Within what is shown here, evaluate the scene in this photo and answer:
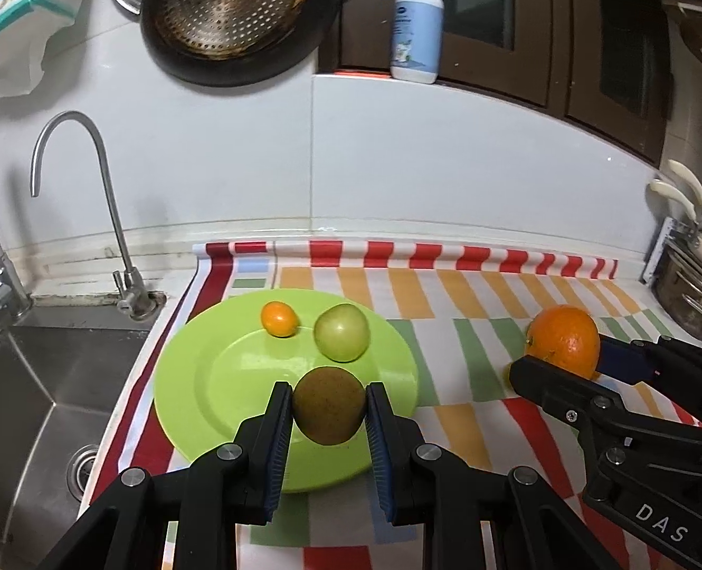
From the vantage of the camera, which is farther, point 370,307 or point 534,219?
point 534,219

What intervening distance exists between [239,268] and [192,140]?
182mm

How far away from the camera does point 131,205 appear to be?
0.37 metres

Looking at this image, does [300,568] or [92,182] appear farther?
[92,182]

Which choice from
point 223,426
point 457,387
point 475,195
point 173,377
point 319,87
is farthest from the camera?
point 475,195

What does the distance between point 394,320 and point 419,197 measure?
6.88 inches

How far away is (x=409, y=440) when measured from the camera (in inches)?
3.38

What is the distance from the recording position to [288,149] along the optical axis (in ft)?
1.19

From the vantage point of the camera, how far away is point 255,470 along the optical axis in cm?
7.0

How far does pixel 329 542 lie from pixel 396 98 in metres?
0.43

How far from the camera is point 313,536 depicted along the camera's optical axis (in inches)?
6.13

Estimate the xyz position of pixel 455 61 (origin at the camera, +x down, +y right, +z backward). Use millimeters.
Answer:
(-323, 155, -368)

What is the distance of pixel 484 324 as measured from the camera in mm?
350

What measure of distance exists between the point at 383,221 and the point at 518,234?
219mm

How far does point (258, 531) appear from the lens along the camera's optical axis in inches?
6.03

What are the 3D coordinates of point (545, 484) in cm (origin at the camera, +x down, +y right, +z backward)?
(4.8, 4.9, -5.8)

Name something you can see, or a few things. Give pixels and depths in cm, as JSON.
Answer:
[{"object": "green plate", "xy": [206, 373], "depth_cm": 25.1}, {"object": "brown fruit", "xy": [328, 405], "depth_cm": 10.4}]

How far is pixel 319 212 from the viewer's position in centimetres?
41.3
